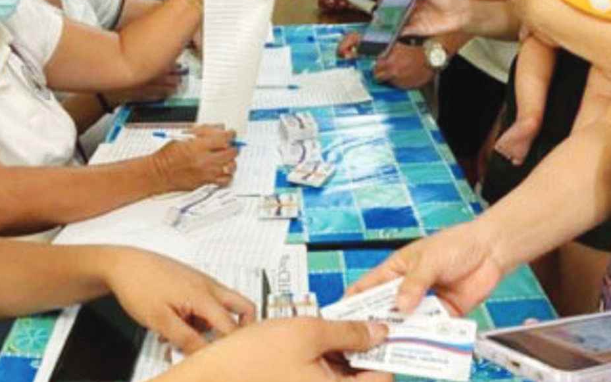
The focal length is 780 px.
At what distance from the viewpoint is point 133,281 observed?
1.02 metres

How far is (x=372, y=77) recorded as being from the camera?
190cm

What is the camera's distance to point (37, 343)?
1.05 m

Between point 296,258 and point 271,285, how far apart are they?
0.28 feet

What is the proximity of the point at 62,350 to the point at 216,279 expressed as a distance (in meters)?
0.24

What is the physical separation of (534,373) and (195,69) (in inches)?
60.7

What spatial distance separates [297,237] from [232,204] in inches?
5.6

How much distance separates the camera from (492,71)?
2.16 m

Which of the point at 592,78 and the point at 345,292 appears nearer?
the point at 345,292

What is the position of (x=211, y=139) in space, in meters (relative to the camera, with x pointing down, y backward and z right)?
(-0.09, -1.43, -0.17)

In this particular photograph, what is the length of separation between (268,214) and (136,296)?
37 centimetres

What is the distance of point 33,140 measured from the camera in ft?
4.75

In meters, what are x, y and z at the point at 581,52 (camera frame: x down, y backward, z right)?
(-0.23, -1.29, 0.46)

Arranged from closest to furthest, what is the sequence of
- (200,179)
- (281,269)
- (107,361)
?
(107,361), (281,269), (200,179)

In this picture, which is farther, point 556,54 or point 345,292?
point 556,54

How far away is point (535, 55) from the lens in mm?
1465

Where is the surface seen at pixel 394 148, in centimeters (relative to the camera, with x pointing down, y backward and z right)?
(-8, -155, 18)

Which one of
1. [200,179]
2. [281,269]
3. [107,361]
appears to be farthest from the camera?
[200,179]

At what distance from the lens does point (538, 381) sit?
60cm

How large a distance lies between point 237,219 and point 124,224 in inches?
7.3

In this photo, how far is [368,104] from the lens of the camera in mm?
1764

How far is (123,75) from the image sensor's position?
1757mm
